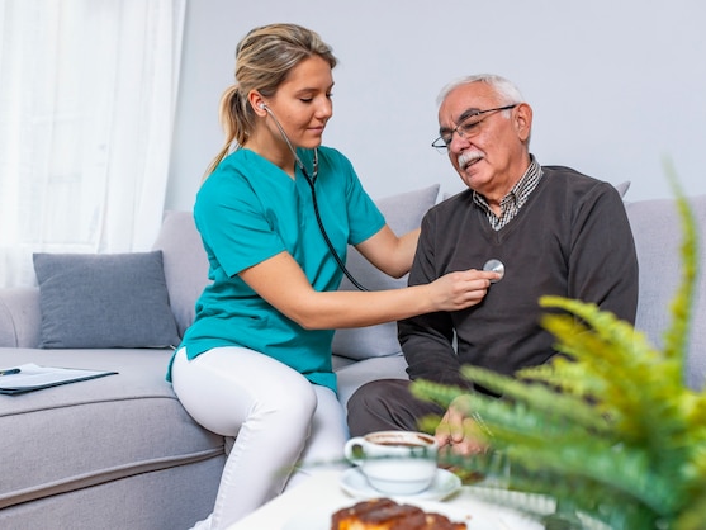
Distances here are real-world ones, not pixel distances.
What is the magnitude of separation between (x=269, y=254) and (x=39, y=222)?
1.53 m

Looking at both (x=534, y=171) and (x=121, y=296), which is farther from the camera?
(x=121, y=296)

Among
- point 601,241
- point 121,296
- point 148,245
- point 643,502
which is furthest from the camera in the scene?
point 148,245

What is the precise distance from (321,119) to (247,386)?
2.03 ft

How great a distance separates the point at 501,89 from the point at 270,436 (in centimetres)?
83

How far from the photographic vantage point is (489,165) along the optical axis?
1546 mm

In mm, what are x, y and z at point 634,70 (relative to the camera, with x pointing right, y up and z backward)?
(769, 532, -2090)

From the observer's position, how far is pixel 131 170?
305 cm

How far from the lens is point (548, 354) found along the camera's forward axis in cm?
151

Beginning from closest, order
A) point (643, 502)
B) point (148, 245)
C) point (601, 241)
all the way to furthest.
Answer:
1. point (643, 502)
2. point (601, 241)
3. point (148, 245)

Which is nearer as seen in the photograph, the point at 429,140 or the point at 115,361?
the point at 115,361

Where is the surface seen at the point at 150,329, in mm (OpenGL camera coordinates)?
(-638, -201, -2437)

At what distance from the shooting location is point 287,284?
1.56m

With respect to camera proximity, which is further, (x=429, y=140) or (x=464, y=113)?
(x=429, y=140)

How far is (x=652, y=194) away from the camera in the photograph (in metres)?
2.08

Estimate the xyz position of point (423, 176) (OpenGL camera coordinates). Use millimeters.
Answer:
(234, 290, -2533)

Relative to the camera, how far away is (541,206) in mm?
1532

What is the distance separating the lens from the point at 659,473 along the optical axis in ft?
1.31

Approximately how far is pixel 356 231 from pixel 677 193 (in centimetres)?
151

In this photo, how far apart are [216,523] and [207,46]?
86.0 inches

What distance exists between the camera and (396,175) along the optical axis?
2595 millimetres

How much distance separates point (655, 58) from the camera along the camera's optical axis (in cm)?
205

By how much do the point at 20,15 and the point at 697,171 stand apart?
2.27m
